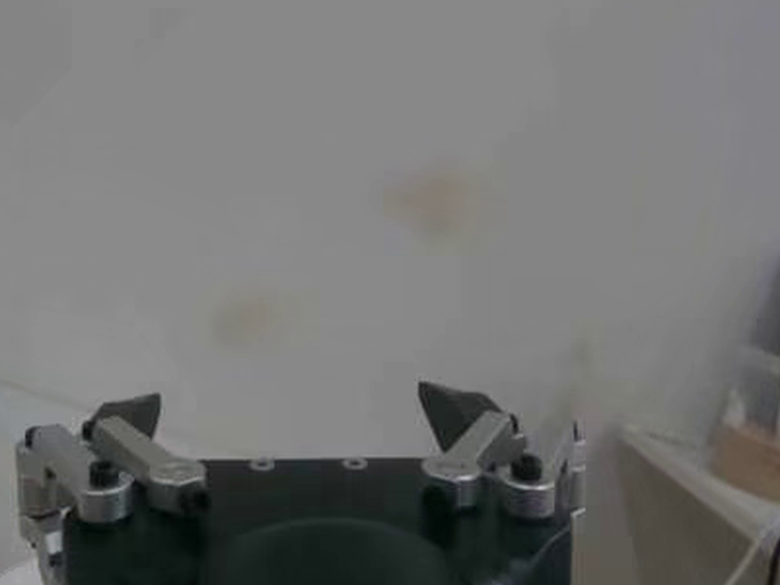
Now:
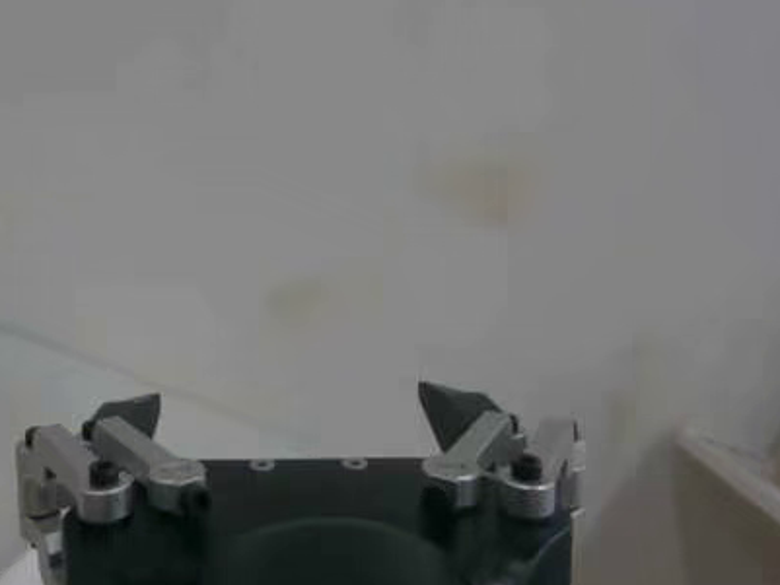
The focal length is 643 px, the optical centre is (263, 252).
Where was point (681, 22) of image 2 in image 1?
[597, 34]
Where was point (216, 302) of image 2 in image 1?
[164, 327]
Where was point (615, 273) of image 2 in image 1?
[551, 277]
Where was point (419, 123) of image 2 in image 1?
[354, 140]
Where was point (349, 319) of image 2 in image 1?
[296, 337]
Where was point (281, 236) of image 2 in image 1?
[224, 257]
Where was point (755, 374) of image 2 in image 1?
[688, 367]
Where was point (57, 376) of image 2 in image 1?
[3, 411]
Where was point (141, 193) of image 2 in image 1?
[81, 221]
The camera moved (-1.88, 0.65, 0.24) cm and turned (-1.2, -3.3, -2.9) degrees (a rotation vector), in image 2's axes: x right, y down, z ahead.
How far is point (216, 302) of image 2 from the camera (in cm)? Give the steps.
Same point in image 1: (164, 327)
Lens distortion: small
Corrected for the turn = (164, 327) rotated by (1.2, 3.3, 2.9) degrees = (198, 309)
Parallax in x = 198 - 216 = -18 px
Pixels from centre = 198 - 263 = -65 px
Depth = (focal length * move right - pixels from centre * move ahead) / parallax = (643 * (-1.88) - (-65) * 0.24) / (-18) = (-1208.84 - (-15.6)) / (-18) = -1193.24 / (-18) = 66.3 cm
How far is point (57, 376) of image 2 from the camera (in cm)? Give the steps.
Same point in image 1: (3, 411)
Lens distortion: small
Corrected for the turn = (3, 411) rotated by (1.2, 3.3, 2.9) degrees = (39, 381)
Parallax in x = 39 - 57 = -18 px
Pixels from centre = 39 - 263 = -224 px
Depth = (focal length * move right - pixels from centre * move ahead) / parallax = (643 * (-1.88) - (-224) * 0.24) / (-18) = (-1208.84 - (-53.76)) / (-18) = -1155.08 / (-18) = 64.2 cm
